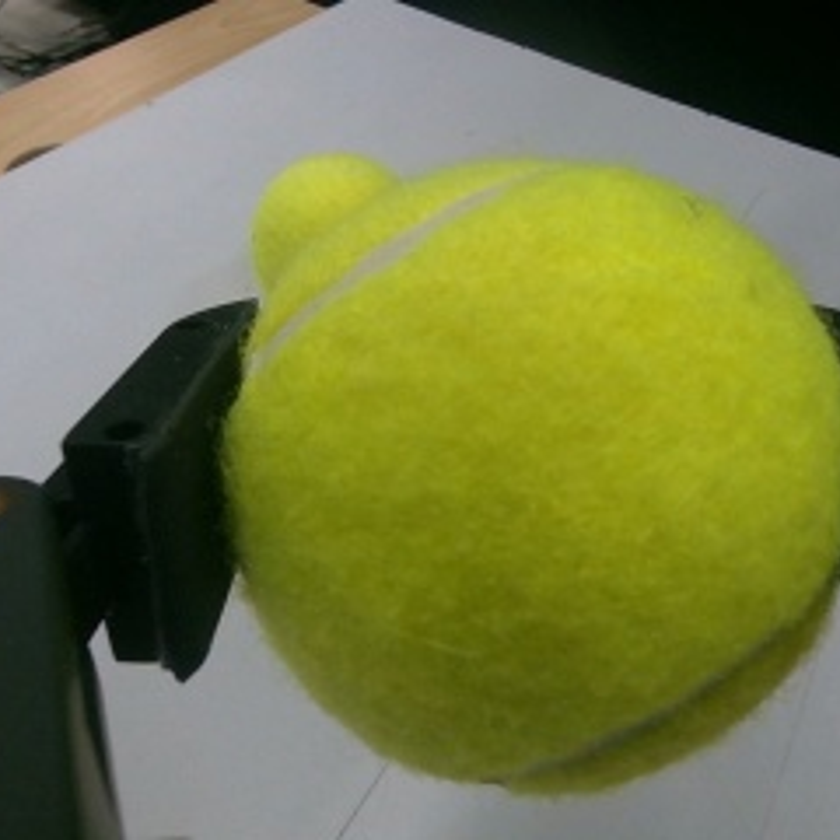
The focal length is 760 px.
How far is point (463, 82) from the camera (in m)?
0.453
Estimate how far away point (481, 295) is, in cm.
7.2
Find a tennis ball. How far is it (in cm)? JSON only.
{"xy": [544, 449], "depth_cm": 7.1}
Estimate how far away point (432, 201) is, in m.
0.079
